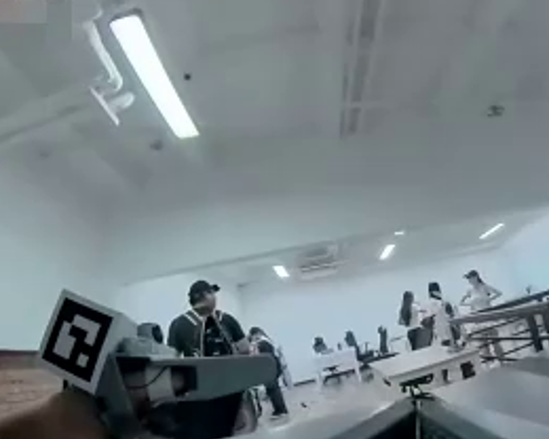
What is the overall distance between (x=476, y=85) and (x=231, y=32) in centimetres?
262.5

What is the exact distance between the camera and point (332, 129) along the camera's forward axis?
3.606 metres

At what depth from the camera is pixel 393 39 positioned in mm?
2613

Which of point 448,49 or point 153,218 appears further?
point 153,218

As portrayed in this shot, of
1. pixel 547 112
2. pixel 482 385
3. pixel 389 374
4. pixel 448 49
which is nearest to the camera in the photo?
pixel 482 385

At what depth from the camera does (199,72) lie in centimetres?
284.1

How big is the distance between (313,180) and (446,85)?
1850 millimetres

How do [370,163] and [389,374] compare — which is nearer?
[389,374]

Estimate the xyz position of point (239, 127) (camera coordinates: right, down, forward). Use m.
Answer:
(-0.393, -0.960, 3.579)

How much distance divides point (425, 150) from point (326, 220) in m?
1.462

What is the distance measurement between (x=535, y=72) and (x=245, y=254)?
12.808 feet

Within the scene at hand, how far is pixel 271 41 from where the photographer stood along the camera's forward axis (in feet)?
8.499

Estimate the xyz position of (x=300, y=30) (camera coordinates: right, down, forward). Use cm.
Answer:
(10.8, -151.0, 249.6)

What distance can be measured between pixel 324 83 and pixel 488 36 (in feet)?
5.485

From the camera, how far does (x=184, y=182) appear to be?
391.8 centimetres

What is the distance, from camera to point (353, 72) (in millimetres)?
2830

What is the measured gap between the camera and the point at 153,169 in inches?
157.88

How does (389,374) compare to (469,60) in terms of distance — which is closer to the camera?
(389,374)

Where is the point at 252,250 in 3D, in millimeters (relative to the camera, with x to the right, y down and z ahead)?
(-237, 319, 3564)

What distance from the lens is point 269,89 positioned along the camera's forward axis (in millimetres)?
3111

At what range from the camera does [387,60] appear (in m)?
2.848

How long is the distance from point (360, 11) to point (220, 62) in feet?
3.942

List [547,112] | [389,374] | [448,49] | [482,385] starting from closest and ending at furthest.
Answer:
[482,385]
[389,374]
[448,49]
[547,112]
